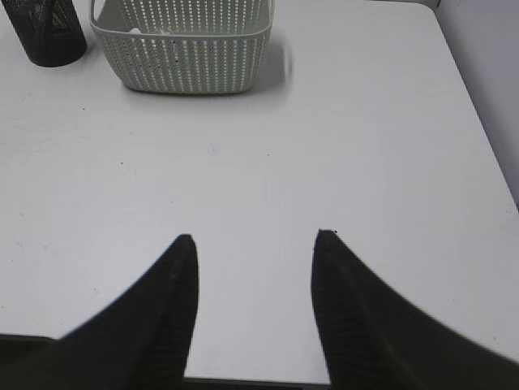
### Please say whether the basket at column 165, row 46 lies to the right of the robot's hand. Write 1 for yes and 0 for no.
0

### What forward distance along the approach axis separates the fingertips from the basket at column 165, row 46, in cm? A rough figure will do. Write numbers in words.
thirty-five centimetres

